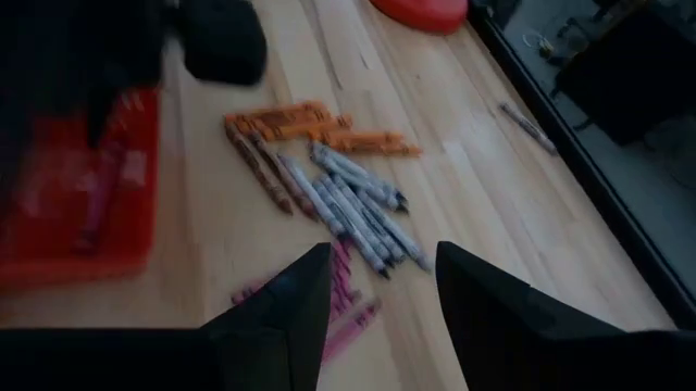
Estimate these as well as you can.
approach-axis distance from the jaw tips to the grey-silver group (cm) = 16.1
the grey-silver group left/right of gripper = left
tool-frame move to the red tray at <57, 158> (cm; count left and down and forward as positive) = [20.0, -0.1, 12.2]
